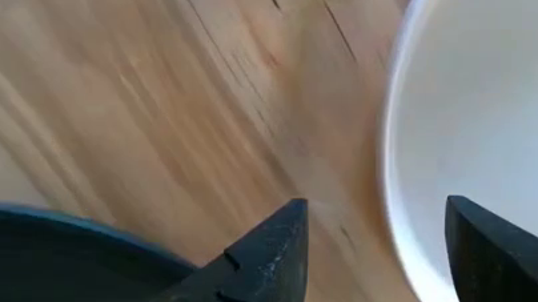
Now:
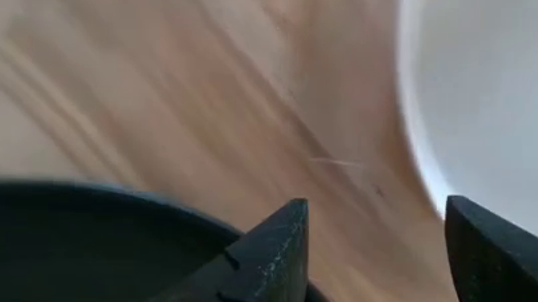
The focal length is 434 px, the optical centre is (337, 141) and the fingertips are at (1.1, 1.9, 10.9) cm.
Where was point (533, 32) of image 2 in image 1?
[511, 93]
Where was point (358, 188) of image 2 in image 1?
[325, 228]
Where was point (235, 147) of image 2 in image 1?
[207, 179]
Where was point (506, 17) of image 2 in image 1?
[489, 77]
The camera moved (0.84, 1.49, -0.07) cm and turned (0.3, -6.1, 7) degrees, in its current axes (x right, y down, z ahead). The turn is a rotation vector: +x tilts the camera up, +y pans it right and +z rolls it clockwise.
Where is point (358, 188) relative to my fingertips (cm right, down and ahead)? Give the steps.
Match in image 1: (325, 228)
Lens distortion: small
Without the rotation = (325, 228) rotated by (-0.3, 6.1, -7) degrees = (382, 229)
Shift in y = 229 - 188 = 41 px
Pixels from centre = 229 - 141 = 88 px
Depth = (focal length * move down - pixels from centre * move ahead) / shift = (434 * 1.49 - 88 * (-0.07)) / 41 = (646.66 - (-6.16)) / 41 = 652.82 / 41 = 15.9 cm
Right of the camera = (x - centre x) * depth / focal length = (358 - 337) * 15.9 / 434 = 0.8 cm
Down from the camera = (y - centre y) * depth / focal length = (188 - 141) * 15.9 / 434 = 1.7 cm
From the fingertips = (right, down, depth) - fingertips = (0.8, 1.7, 15.9) - (1.1, 1.9, 10.9) = (-0.3, -0.2, 5.0) cm
Between the fingers? no
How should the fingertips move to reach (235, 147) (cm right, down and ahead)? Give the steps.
Match in image 1: (207, 179)
Lens distortion: small
Without the rotation = (207, 179) rotated by (-0.3, 6.1, -7) degrees = (261, 193)
Shift in y = 193 - 147 = 46 px
Pixels from centre = 193 - 141 = 52 px
Depth = (focal length * move down - pixels from centre * move ahead) / shift = (434 * 1.49 - 52 * (-0.07)) / 46 = (646.66 - (-3.64)) / 46 = 650.3 / 46 = 14.1 cm
Right of the camera = (x - centre x) * depth / focal length = (235 - 337) * 14.1 / 434 = -3.3 cm
Down from the camera = (y - centre y) * depth / focal length = (147 - 141) * 14.1 / 434 = 0.2 cm
From the fingertips = (right, down, depth) - fingertips = (-3.3, 0.2, 14.1) - (1.1, 1.9, 10.9) = (-4.4, -1.7, 3.2) cm
Between the fingers? no
